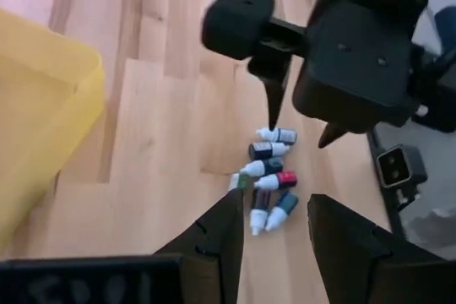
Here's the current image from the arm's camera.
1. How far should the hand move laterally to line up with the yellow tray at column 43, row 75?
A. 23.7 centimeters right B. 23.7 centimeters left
B
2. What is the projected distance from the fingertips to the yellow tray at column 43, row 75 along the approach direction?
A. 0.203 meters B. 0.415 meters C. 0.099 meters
A
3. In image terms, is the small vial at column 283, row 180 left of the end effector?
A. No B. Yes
A
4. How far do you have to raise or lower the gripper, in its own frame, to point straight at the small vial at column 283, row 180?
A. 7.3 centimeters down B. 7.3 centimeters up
A
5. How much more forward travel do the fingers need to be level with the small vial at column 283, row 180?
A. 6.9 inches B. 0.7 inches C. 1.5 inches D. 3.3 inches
A
